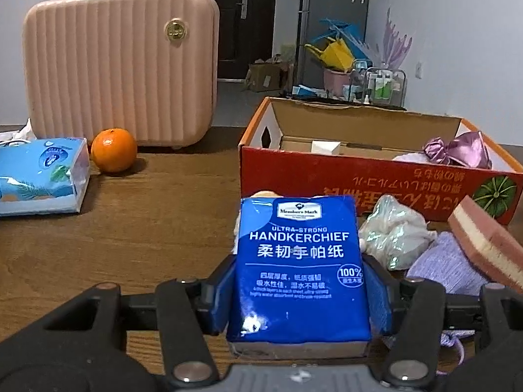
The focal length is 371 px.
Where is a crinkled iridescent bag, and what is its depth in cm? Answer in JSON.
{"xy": [390, 231], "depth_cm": 29.7}
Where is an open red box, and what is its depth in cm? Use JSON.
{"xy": [379, 179], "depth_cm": 37.8}
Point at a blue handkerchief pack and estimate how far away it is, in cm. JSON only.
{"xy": [301, 267], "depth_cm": 13.8}
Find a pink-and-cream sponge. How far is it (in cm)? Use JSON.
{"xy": [496, 246], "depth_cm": 24.6}
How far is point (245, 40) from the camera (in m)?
4.557
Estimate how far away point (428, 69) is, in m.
1.776
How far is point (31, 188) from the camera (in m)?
0.312
